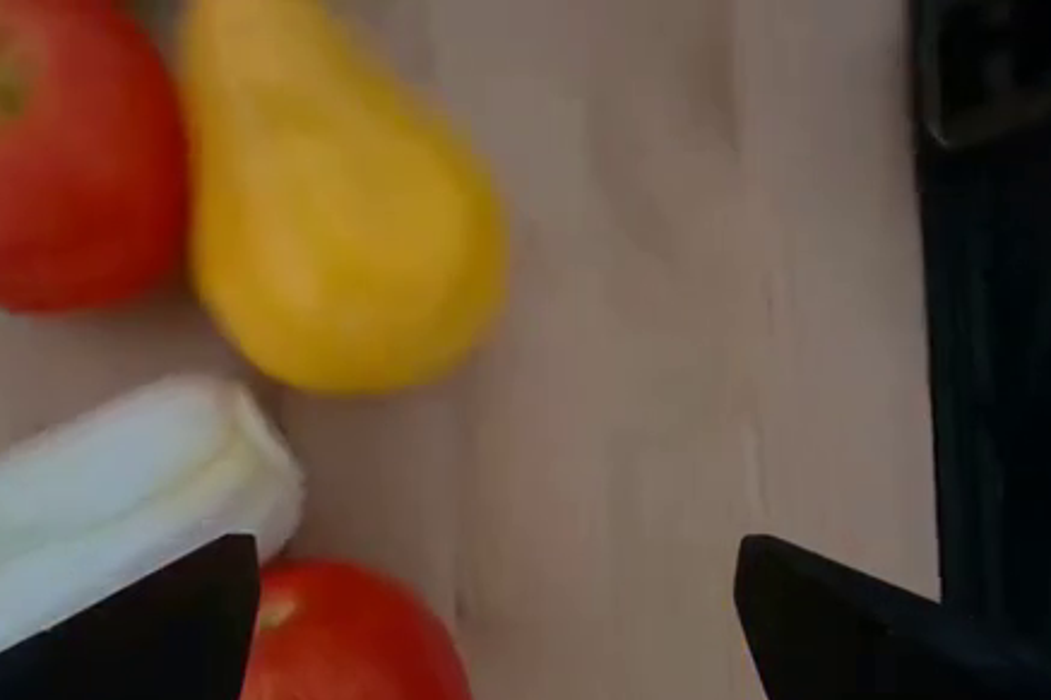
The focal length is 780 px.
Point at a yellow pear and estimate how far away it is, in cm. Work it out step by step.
Location: (349, 239)
Edge pixels: (196, 203), (488, 181)
Span in pixels = √((488 - 196)² + (203 - 181)²) = 293 px
Physical span ≈ 6.5 cm
Depth = focal length × physical span / span in pixels = 780 × 6.5 / 293 = 17.3 cm
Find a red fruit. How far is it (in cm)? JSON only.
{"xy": [3, 97], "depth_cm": 15.5}
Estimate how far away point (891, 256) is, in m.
0.251
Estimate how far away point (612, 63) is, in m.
0.240
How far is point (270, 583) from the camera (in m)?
0.171
